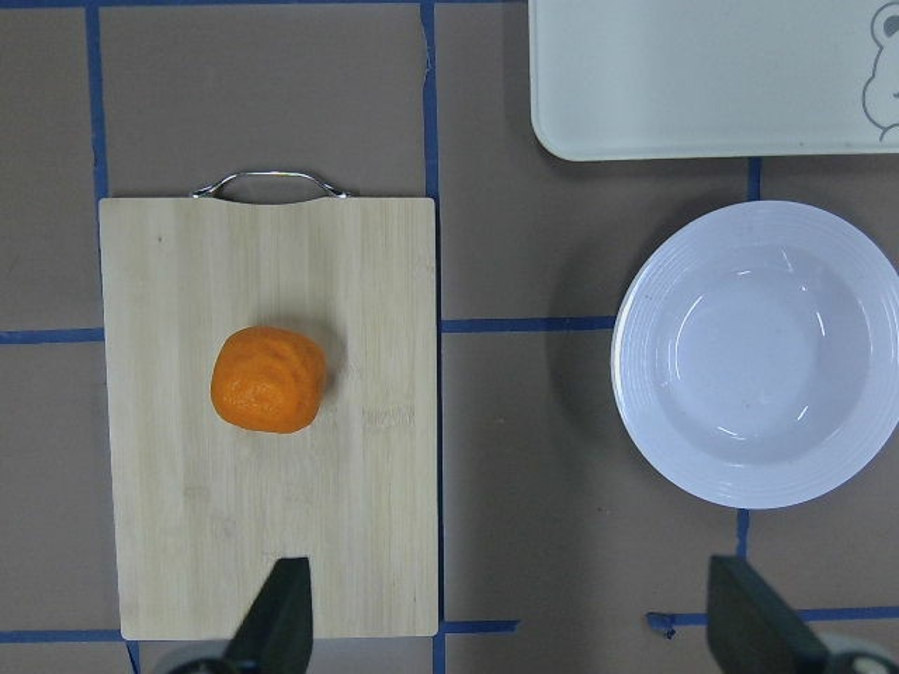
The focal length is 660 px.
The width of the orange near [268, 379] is 7.4 cm.
